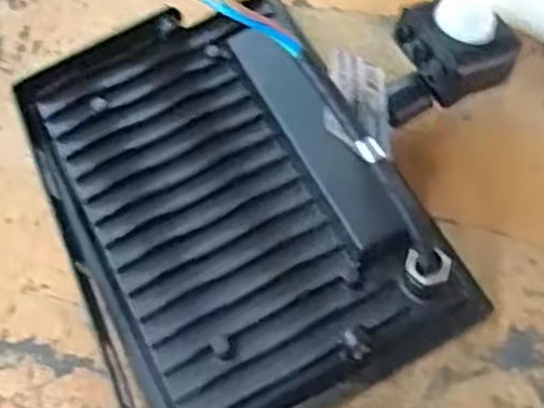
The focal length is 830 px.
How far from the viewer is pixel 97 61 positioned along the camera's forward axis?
0.365 m

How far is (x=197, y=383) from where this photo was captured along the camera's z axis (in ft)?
0.994

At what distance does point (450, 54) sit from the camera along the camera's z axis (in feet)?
1.036

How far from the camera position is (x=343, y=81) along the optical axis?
1.075ft

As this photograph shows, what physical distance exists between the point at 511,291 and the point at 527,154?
2.51 inches

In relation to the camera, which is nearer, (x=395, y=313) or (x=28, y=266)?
(x=395, y=313)

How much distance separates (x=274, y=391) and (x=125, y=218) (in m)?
0.092

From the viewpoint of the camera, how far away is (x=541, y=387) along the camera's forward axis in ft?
1.015

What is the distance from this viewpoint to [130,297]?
0.319 m

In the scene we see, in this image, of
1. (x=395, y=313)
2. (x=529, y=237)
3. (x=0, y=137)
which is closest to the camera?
(x=395, y=313)

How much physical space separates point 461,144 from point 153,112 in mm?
134

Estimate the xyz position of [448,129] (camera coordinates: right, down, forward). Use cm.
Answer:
(7.8, -3.3, 36.1)

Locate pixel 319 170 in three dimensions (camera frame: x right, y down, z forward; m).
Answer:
(0.019, -0.013, 0.324)

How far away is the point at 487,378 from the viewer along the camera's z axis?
0.312 m

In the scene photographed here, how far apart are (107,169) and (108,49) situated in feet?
0.188

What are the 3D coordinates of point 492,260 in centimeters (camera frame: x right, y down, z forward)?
(9.0, 2.3, 33.5)

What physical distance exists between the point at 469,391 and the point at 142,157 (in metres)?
0.160

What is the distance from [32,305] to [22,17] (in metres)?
0.149

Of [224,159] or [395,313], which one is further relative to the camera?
[224,159]

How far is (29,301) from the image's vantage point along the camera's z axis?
343 mm

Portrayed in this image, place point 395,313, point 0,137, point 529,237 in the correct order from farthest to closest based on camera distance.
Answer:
point 0,137 → point 529,237 → point 395,313

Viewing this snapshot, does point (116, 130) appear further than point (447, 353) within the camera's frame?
Yes

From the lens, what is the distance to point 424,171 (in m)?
0.351
